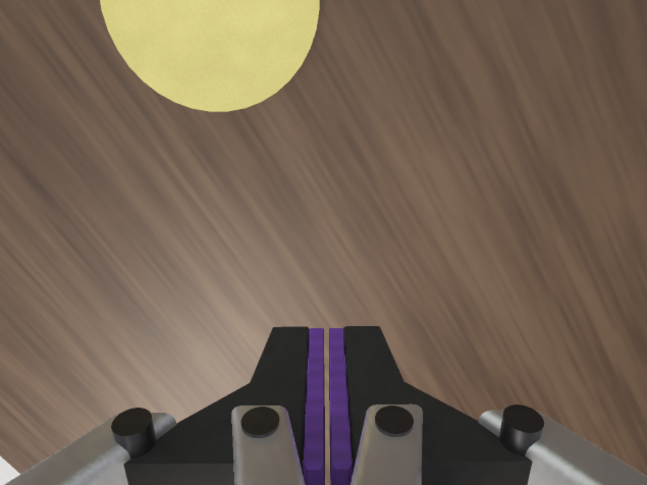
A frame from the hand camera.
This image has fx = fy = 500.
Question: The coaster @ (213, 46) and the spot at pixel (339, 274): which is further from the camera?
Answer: The spot at pixel (339, 274) is the farther one.

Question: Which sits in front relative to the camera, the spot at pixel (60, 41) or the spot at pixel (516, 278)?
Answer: The nearer one is the spot at pixel (60, 41).

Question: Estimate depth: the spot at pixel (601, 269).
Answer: Looks like 24.8cm.

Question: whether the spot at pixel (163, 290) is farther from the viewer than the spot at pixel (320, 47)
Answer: yes

